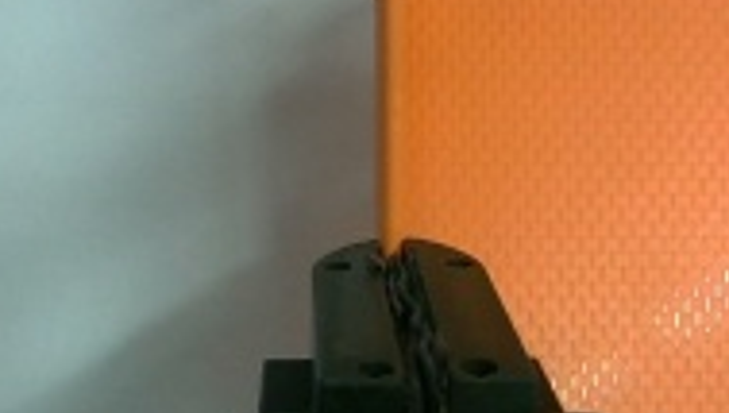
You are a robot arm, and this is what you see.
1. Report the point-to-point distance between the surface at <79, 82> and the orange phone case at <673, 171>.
Roughly 11.1cm.
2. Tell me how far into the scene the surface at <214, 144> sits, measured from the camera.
Roughly 16.2cm.
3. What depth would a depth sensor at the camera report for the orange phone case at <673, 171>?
Roughly 10.5cm.
